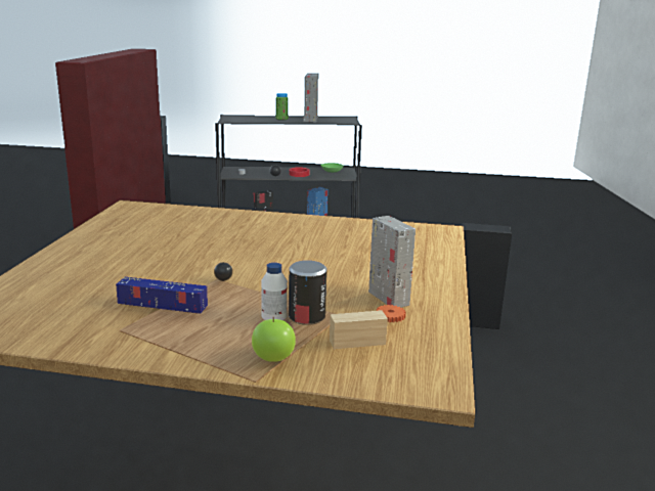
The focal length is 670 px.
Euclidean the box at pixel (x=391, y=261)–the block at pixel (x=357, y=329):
0.20 meters
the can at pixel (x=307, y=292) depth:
1.29 meters
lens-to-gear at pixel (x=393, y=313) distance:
1.36 meters
